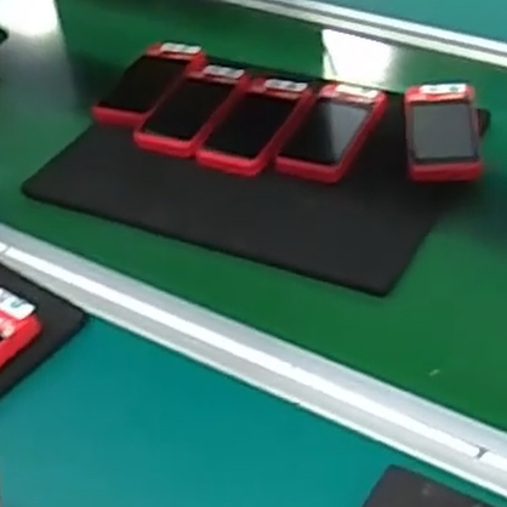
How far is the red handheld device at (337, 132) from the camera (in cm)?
77.5
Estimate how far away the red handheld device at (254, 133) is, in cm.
78.4
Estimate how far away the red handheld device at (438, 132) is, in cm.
75.6
